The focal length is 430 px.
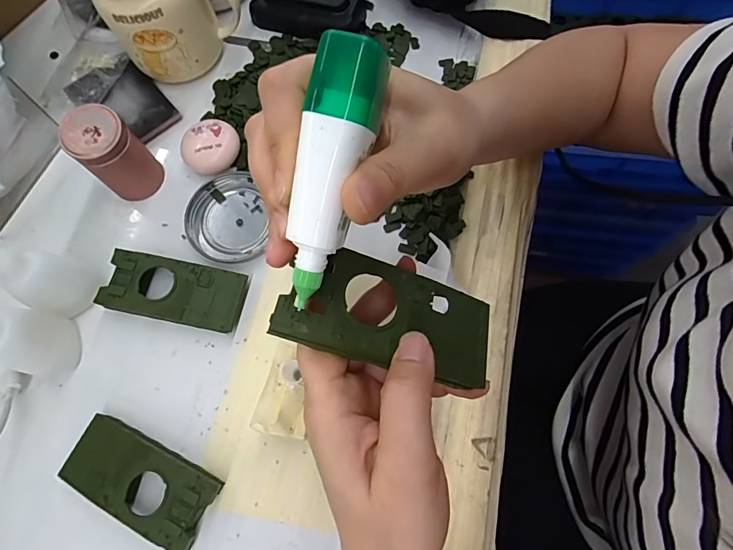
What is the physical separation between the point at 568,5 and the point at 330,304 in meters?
0.88

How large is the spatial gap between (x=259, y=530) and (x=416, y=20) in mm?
445

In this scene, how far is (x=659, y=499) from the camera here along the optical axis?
0.826ft

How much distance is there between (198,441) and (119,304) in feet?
0.39

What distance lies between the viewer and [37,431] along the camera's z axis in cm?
30.6

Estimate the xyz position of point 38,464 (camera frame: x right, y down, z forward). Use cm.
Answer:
(-22.8, 13.2, 29.6)

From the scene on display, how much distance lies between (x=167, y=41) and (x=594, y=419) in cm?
49.2

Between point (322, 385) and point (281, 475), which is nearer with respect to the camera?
point (322, 385)

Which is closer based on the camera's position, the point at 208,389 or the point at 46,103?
the point at 208,389

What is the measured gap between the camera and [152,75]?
0.39 metres

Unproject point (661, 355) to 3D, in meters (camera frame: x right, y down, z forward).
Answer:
(0.190, 0.052, 0.275)

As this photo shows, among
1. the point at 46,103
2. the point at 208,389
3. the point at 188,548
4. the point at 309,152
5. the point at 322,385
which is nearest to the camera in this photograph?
the point at 309,152

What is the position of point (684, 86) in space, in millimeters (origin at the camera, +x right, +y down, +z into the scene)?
(200, -119, 268)

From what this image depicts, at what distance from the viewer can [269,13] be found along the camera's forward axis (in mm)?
408

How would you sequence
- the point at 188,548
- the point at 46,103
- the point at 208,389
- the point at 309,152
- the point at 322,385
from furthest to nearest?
the point at 46,103 > the point at 208,389 > the point at 188,548 > the point at 322,385 > the point at 309,152

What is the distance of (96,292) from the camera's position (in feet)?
1.06

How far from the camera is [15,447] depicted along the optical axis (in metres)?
0.30

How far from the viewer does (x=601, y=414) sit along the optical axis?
1.254ft

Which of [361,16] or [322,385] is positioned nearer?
[322,385]

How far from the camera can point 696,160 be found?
11.03 inches

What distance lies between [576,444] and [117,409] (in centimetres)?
41.3

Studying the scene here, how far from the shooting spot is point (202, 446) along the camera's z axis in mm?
299

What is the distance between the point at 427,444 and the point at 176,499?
0.20 meters
